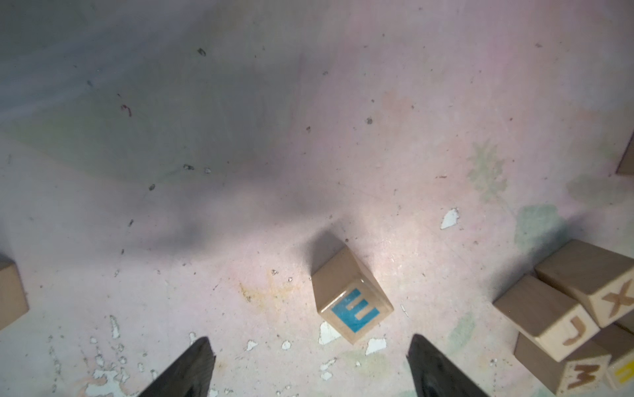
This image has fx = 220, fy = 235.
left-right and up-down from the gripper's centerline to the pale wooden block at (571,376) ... 0.162 m right; 0.057 m down
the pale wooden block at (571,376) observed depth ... 0.136 m
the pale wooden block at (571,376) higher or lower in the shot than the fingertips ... lower
